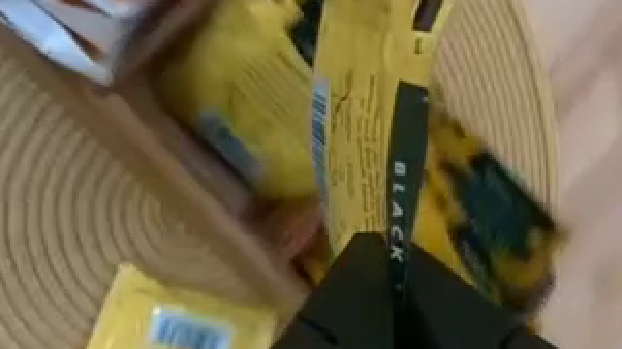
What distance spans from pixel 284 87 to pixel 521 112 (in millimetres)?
171

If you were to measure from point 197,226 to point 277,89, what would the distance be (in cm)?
6.8

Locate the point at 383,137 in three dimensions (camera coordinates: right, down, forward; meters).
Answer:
(0.011, -0.006, 0.102)

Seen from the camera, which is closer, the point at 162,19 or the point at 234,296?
the point at 162,19

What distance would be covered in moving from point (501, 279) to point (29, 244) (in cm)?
15.8

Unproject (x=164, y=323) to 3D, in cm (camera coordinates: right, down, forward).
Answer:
(-5.3, 5.4, 24.6)

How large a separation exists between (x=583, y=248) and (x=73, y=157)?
25.0 cm

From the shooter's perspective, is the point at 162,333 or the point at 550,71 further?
the point at 550,71

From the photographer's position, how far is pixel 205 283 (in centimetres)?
25.6

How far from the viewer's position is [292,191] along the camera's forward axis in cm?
21.5

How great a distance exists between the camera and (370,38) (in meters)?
0.107

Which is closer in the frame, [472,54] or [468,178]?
[468,178]

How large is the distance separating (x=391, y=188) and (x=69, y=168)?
6.50 inches

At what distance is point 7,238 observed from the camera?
227mm

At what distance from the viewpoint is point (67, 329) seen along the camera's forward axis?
0.235 m

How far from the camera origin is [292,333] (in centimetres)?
7.3

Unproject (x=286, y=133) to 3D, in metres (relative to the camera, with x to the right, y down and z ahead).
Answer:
(-0.007, -0.012, 0.197)

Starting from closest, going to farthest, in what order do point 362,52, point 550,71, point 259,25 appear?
point 362,52 → point 259,25 → point 550,71

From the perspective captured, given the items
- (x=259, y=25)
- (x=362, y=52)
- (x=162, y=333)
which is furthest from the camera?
(x=162, y=333)

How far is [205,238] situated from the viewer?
24.3cm

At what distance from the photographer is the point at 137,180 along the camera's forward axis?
0.791 feet

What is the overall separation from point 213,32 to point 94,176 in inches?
3.16

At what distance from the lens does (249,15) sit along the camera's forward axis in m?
0.183
